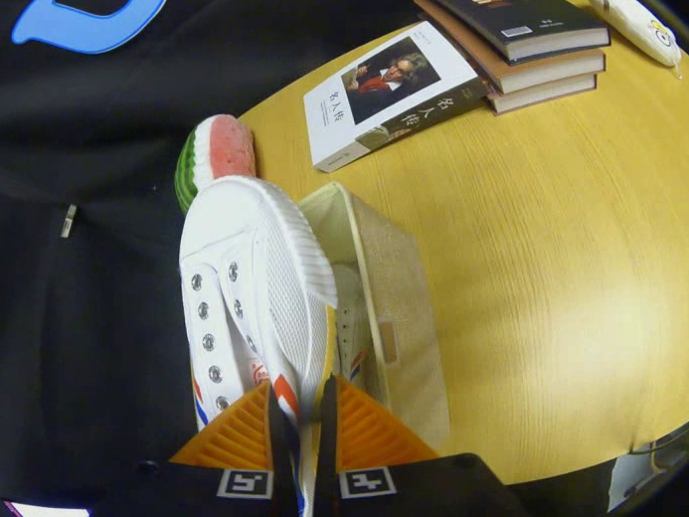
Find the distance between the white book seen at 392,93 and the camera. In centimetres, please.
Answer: 37.6 centimetres.
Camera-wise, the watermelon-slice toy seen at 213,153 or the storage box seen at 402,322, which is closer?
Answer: The storage box.
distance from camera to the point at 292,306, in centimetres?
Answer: 12.7 centimetres.
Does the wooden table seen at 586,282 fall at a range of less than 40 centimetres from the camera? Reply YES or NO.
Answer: YES.
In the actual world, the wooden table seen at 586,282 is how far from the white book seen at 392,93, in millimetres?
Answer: 348 millimetres.
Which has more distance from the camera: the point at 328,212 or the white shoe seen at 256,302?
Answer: The point at 328,212.
